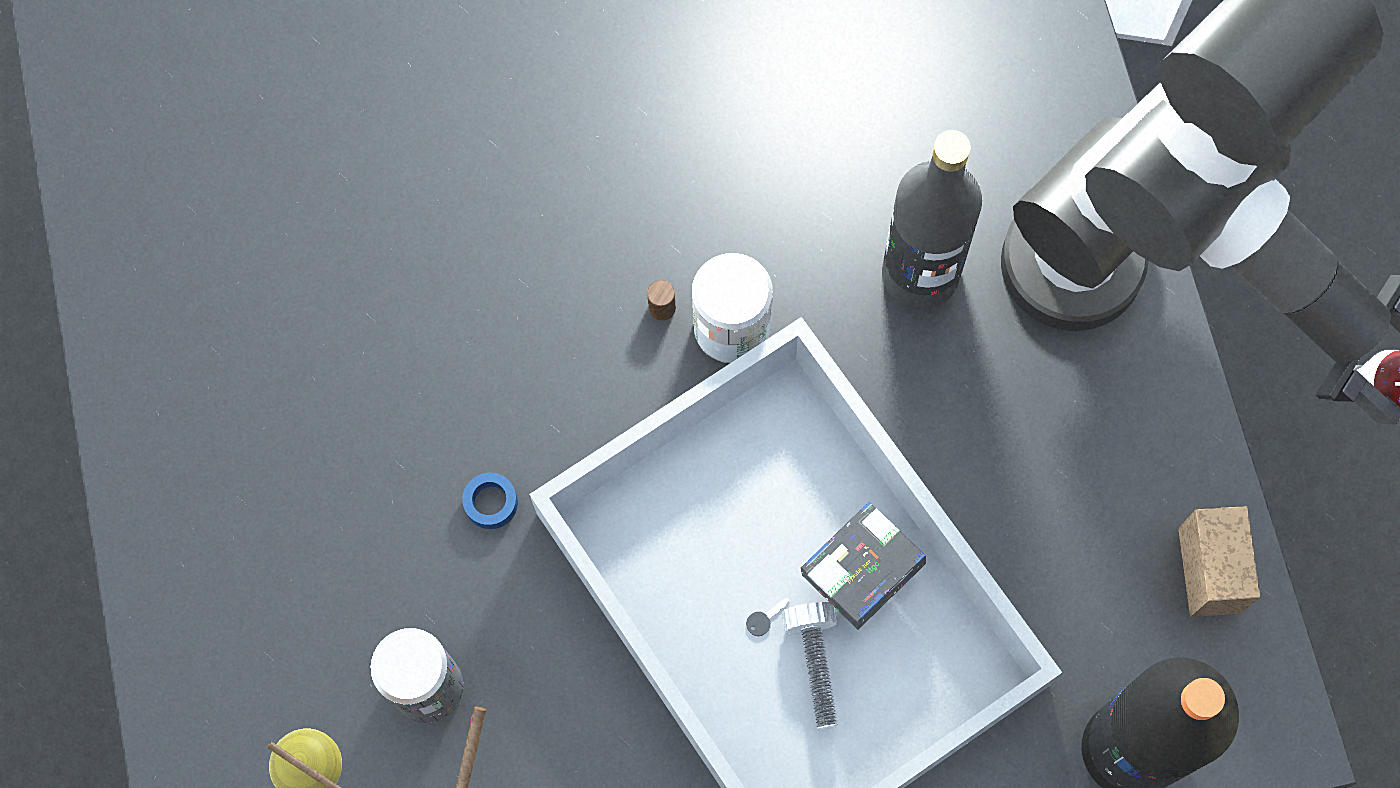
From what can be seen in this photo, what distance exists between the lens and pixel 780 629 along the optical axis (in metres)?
1.911

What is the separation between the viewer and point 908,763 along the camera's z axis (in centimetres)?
180.2

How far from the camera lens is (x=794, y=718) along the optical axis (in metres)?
1.887

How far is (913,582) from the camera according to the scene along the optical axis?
192.2 centimetres

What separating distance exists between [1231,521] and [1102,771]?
0.252 metres

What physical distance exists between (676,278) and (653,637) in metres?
0.353

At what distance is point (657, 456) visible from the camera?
196.1cm

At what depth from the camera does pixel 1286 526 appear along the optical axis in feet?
9.383

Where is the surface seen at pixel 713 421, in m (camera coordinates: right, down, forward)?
(0.013, 0.026, 1.970)

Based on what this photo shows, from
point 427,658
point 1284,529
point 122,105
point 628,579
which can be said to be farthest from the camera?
point 1284,529

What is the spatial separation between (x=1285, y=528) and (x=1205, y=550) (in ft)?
3.510

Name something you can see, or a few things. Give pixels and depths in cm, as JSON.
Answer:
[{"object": "bottle", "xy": [1161, 726], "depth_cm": 162.3}]

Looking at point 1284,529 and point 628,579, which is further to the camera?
point 1284,529

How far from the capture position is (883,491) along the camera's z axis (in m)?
1.947

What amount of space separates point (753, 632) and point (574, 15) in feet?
2.152

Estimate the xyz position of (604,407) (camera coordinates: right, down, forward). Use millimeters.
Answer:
(-91, 13, 1979)

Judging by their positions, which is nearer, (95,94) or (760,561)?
(760,561)

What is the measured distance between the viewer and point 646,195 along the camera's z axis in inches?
80.36
